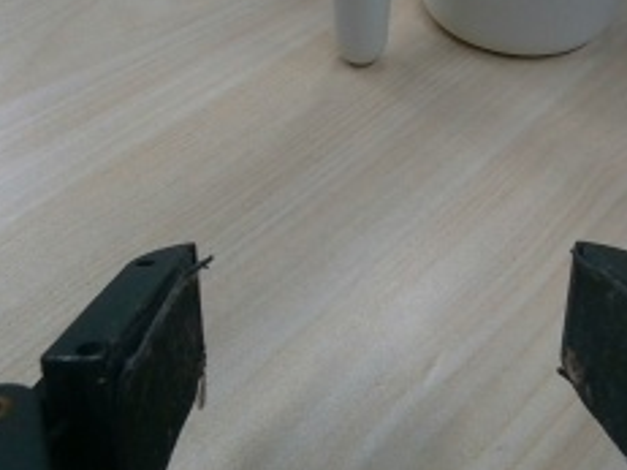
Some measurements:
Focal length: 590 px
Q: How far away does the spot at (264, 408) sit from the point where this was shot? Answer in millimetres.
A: 130 mm
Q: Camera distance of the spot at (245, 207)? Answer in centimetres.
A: 16.5 cm
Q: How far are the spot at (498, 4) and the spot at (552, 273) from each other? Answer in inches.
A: 3.6 in
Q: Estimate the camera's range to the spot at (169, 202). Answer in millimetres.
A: 168 mm
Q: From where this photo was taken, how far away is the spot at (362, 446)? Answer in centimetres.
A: 12.4 cm
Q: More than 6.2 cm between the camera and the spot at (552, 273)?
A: yes
